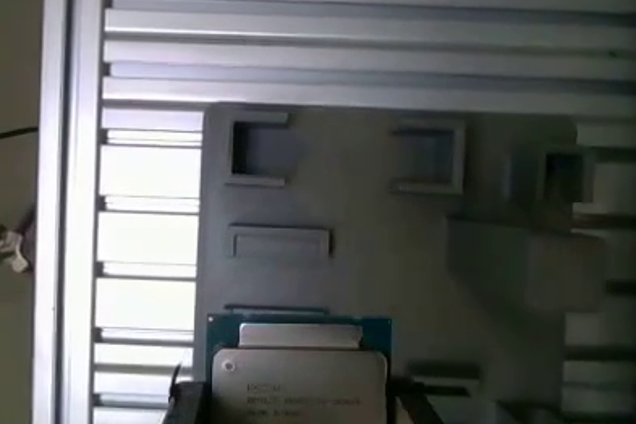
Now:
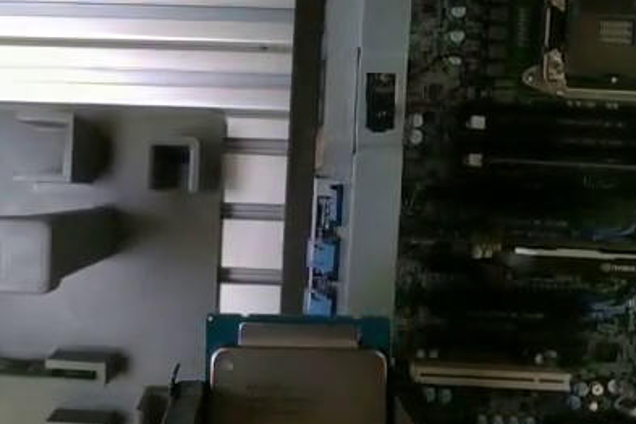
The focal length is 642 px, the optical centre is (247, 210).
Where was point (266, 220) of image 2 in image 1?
[624, 231]
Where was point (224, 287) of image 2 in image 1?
hidden
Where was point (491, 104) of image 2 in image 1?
out of view
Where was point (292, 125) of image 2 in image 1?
out of view
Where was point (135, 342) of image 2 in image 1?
[485, 356]
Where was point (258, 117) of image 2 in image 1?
[610, 124]
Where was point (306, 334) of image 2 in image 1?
moved
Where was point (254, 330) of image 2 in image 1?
moved
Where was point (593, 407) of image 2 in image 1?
out of view
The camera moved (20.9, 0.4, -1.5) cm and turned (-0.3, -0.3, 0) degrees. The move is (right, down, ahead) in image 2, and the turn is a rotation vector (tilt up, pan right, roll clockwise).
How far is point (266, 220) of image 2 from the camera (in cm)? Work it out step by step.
Match in image 1: (624, 231)
Lens distortion: small
Without the rotation = (624, 231) rotated by (0.3, 0.3, 0) degrees = (628, 228)
Disparity in x = 628 - 266 = 362 px
Pixels from centre = 628 - 247 = 381 px
Depth = (focal length * move right - pixels from centre * move ahead) / disparity = (642 * 20.9 - 381 * (-1.5)) / 362 = (13417.8 - (-571.5)) / 362 = 13989.3 / 362 = 38.6 cm
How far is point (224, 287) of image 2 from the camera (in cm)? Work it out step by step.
Match in image 1: hidden, so can't triangulate
Estimated depth ≈ 39.1 cm
